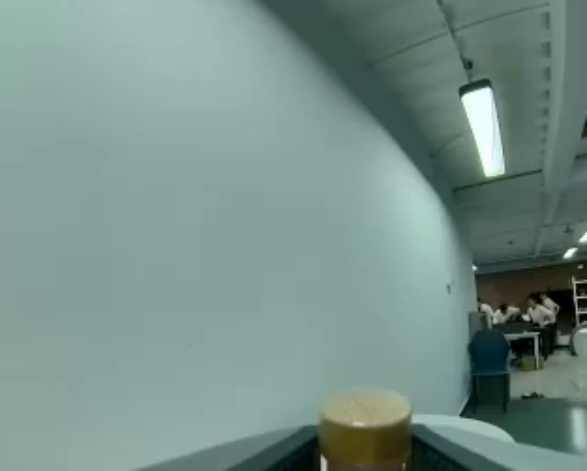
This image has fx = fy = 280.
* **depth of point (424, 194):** 75 in
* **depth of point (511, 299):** 136 in
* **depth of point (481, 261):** 143 in
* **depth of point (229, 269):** 25 in
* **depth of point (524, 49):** 48 in
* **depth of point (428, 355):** 57 in
